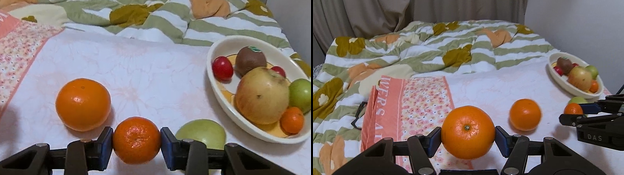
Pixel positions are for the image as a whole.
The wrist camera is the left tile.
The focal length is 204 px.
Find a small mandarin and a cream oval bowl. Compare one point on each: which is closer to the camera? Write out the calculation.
Small mandarin: at (137, 140), depth: about 12.4 cm
Cream oval bowl: at (217, 91), depth: about 22.4 cm
Comparison: 12.4 < 22.4
Closer to the camera: small mandarin
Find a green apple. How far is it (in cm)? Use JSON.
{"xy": [200, 134], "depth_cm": 17.4}
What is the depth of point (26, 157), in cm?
7.9
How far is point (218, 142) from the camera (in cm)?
16.8
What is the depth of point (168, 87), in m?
0.268
